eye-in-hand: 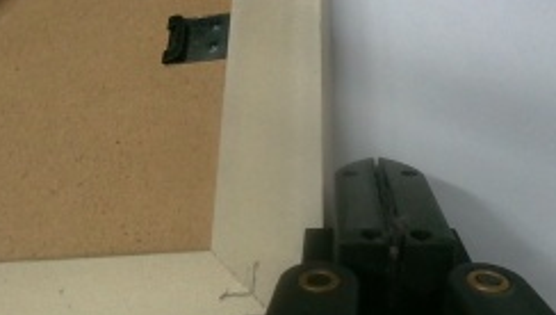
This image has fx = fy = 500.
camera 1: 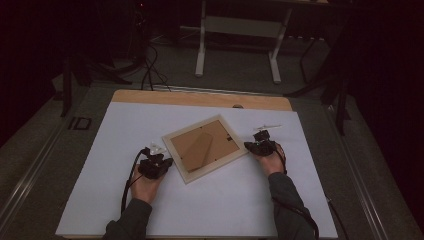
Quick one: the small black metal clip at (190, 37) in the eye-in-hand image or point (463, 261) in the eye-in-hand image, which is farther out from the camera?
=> The small black metal clip at (190, 37) in the eye-in-hand image
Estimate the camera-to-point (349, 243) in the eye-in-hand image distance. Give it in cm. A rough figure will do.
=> About 8cm
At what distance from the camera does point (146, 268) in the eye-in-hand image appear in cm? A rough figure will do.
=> About 13cm
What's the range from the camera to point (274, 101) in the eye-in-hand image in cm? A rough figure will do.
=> About 14cm
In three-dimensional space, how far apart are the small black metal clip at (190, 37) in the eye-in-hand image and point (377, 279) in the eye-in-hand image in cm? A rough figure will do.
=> About 12cm
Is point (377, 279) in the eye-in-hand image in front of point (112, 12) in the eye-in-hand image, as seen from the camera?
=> Yes
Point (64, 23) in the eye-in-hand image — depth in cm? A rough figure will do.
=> About 19cm
